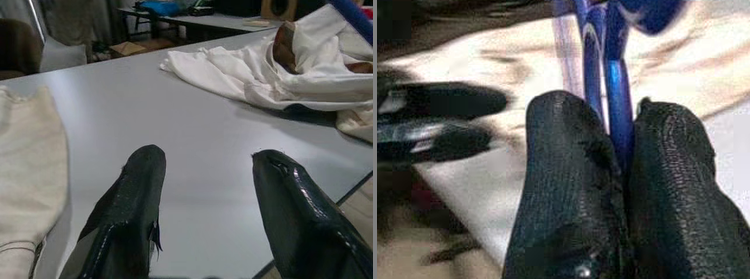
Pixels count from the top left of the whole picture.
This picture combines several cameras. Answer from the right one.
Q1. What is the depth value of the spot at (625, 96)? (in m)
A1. ~0.089 m

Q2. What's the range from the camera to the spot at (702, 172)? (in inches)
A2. ~2.9 in

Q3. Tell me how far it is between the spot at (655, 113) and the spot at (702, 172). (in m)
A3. ~0.015 m

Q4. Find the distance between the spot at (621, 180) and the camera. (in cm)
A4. ~8.0 cm

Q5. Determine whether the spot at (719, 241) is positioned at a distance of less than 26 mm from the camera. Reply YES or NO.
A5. NO

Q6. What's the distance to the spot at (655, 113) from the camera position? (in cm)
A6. ~8.4 cm

